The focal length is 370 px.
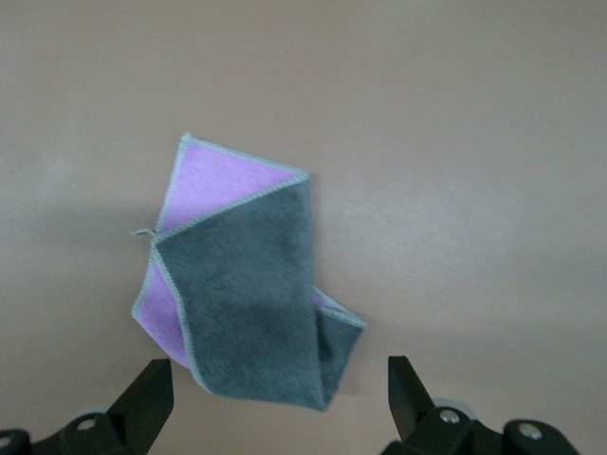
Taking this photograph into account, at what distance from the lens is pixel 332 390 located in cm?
26.1

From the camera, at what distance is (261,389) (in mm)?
264

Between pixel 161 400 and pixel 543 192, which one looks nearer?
pixel 161 400

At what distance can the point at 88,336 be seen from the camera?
281 mm

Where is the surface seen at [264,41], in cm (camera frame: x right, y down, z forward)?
(-3.2, -14.6, 28.4)

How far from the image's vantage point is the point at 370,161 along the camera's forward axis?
28.1cm

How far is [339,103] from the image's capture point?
0.927ft

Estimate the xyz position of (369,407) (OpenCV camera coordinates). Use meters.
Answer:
(0.048, 0.135, 0.277)

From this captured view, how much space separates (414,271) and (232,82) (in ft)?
0.663

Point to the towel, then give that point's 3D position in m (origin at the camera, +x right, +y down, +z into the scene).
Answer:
[247,284], at (-0.044, 0.042, 0.276)

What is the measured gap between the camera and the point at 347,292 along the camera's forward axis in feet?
0.918

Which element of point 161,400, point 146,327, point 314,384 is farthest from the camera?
point 146,327

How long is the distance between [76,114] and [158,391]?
24.6cm

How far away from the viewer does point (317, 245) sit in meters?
0.281

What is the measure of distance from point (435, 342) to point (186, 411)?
0.197 m

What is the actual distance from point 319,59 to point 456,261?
0.617ft

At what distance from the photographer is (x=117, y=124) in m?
0.284
